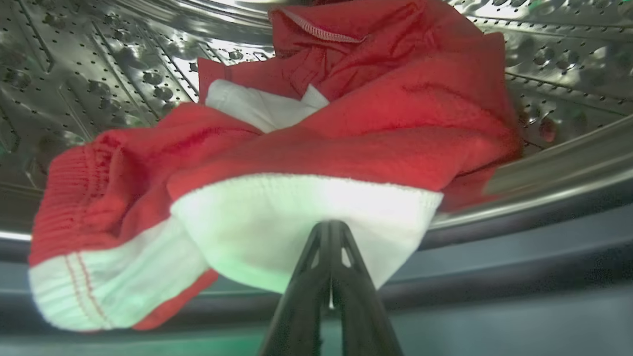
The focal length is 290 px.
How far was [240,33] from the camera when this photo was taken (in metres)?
0.324

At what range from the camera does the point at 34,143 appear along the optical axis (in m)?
0.195

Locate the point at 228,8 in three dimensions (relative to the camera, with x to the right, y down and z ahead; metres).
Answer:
(-0.094, -0.183, 0.326)

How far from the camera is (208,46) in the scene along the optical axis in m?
0.312

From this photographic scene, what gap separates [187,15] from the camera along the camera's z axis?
317 mm

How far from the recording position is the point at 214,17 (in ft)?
1.059

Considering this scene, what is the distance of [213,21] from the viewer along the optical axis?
32.2cm

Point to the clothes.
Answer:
(377, 125)

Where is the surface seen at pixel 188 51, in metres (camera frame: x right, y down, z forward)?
(-0.128, -0.127, 0.302)

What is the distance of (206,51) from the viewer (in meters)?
0.307

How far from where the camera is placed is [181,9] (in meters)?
0.316

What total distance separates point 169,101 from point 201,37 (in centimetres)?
9.2
